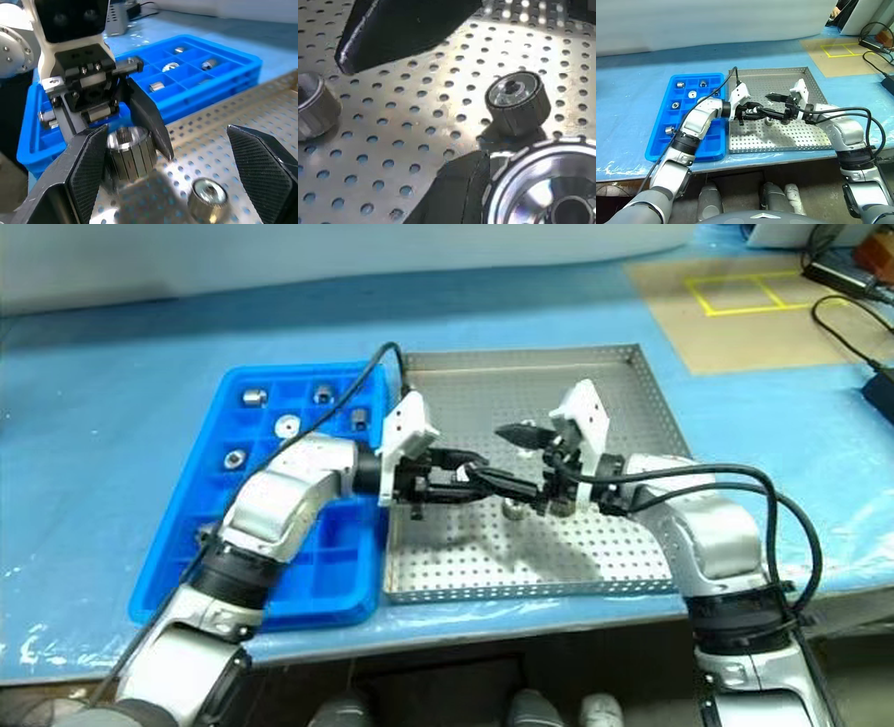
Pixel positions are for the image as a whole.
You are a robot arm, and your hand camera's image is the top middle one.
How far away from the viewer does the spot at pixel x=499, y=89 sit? 25.4 centimetres
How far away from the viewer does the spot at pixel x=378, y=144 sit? 24.9 centimetres
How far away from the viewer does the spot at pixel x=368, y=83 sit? 28.8 centimetres
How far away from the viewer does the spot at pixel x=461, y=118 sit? 26.5 centimetres
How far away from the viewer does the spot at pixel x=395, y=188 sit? 22.6 centimetres
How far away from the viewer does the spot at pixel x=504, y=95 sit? 24.7 centimetres
